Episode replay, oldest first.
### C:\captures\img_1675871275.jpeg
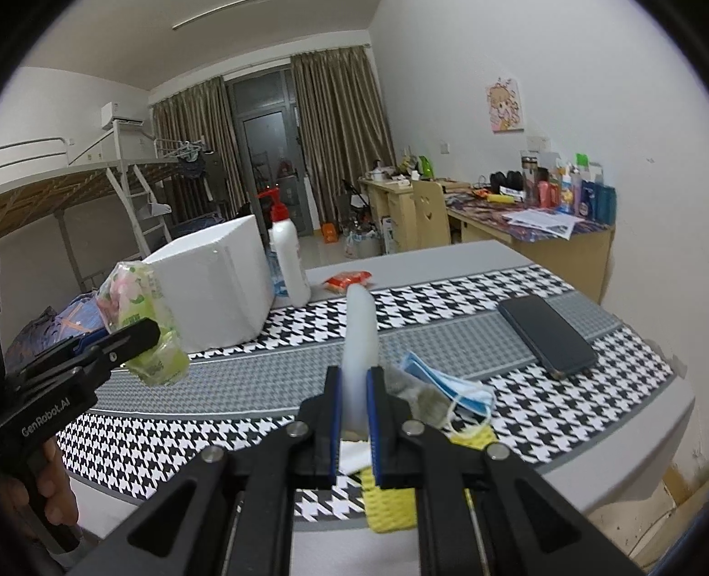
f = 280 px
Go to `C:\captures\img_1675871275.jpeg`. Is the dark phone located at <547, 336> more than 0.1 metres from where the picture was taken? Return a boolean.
True

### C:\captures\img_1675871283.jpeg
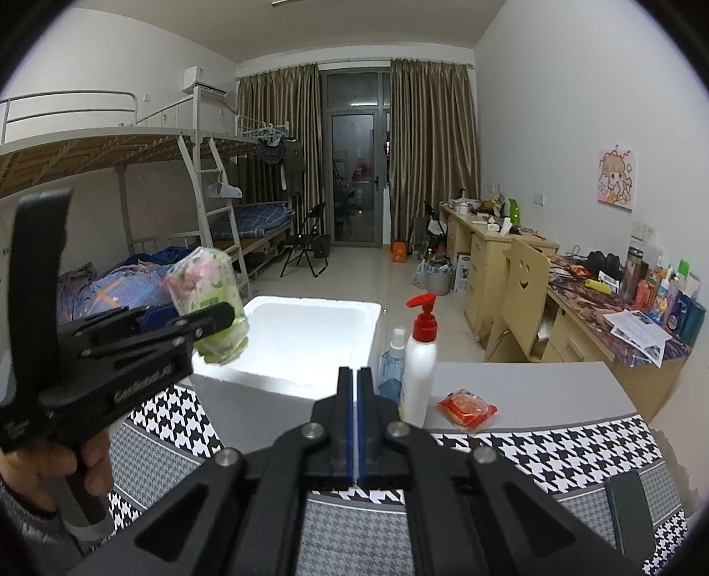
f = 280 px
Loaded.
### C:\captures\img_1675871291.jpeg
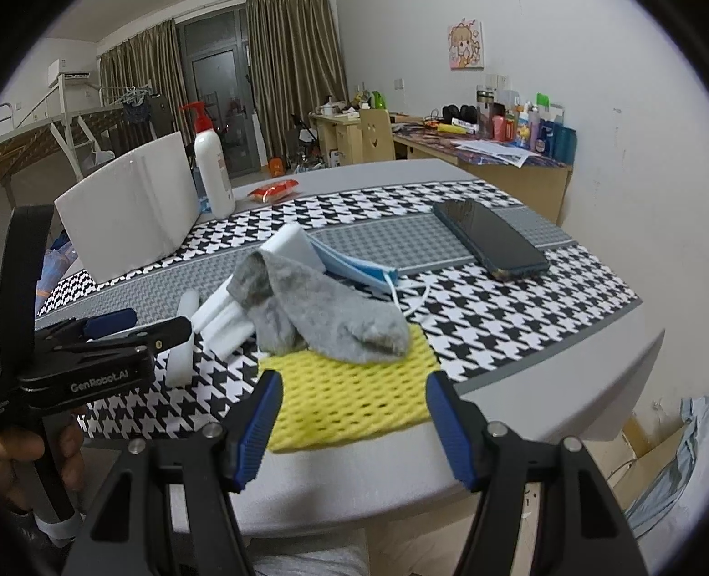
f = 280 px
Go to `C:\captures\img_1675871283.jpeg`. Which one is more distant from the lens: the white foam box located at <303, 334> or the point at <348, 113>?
point at <348, 113>

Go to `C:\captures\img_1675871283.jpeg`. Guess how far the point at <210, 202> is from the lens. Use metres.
3.01

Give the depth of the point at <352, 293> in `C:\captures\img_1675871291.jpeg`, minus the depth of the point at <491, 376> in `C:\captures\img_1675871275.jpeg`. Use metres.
-0.05

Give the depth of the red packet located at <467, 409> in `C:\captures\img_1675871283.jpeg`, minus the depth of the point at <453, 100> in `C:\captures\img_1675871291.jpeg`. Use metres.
-0.96

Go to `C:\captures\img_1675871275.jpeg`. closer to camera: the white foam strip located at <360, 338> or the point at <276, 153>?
white foam strip located at <360, 338>

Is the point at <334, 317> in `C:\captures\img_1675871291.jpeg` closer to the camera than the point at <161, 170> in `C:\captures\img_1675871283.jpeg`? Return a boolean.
True

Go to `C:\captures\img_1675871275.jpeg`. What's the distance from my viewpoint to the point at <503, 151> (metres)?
1.34

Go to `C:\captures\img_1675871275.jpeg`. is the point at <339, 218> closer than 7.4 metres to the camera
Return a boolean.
True

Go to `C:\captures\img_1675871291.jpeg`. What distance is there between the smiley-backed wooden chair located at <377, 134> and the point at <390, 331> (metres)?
1.15

